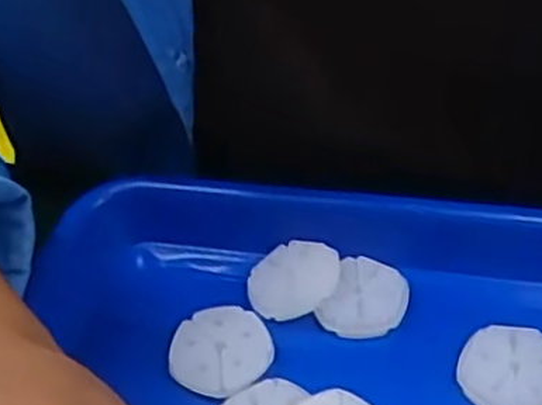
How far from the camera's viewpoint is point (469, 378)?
0.928 feet

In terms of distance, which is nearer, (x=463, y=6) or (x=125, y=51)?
(x=125, y=51)

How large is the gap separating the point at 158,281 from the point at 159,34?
0.113 m

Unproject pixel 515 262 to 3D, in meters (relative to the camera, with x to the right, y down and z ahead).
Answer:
(0.103, 0.025, 0.335)

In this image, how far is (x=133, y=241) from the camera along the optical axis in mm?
352

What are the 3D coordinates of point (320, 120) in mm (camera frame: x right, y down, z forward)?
(31, -51, 505)

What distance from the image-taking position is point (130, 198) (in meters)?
0.351

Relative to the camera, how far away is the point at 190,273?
0.359 m

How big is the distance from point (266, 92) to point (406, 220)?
16.9 centimetres

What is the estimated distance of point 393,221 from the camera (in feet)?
1.181

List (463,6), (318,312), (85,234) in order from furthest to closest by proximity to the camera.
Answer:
(463,6) > (85,234) > (318,312)

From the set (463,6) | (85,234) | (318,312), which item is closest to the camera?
(318,312)

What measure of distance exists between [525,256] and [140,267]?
16.5 cm

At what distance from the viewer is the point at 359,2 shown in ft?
1.637

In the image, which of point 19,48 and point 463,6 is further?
point 463,6

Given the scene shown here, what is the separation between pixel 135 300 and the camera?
350 mm

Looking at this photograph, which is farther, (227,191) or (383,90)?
(383,90)

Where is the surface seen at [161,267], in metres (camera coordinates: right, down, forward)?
(-0.048, 0.029, 0.357)

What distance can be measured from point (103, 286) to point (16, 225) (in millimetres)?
66

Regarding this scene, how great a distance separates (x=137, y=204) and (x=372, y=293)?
0.110m

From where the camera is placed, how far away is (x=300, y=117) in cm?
50.2

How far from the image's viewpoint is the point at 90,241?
344 millimetres
